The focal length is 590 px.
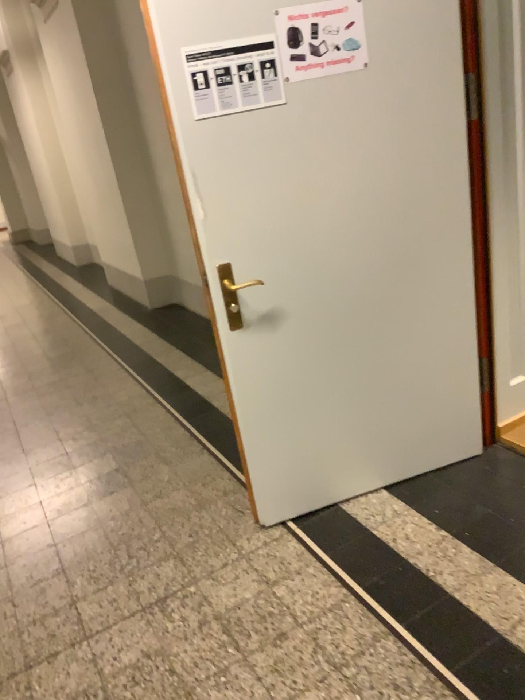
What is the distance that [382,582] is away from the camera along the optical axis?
1949mm

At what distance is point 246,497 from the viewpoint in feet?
8.05

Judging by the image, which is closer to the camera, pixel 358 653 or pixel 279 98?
pixel 358 653

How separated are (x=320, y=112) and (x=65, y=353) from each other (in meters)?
3.63

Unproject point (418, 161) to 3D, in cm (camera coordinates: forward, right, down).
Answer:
(207, 56, -64)

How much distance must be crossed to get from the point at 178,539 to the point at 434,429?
1.15m

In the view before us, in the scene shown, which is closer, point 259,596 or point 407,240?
point 259,596

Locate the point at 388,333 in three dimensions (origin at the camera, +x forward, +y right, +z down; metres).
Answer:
(2.24, 0.49, -0.03)

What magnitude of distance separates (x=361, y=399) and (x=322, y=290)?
481 millimetres

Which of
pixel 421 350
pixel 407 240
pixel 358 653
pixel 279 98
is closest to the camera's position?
pixel 358 653

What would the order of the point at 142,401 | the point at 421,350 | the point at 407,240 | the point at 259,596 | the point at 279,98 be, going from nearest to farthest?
the point at 279,98 < the point at 259,596 < the point at 407,240 < the point at 421,350 < the point at 142,401

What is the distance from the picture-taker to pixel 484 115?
2.19 metres

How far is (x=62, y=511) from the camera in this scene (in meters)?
2.70

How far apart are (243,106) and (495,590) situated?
1.72 metres

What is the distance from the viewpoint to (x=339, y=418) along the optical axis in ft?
7.51

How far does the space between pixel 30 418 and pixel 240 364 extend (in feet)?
7.38

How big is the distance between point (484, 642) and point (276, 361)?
1.09m

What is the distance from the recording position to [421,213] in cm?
213

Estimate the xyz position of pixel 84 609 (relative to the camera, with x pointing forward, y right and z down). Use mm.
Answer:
(2086, -629, 953)

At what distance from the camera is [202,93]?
180 centimetres

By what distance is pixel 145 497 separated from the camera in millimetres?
2686

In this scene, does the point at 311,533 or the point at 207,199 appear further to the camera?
the point at 311,533

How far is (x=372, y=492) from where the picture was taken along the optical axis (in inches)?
94.9
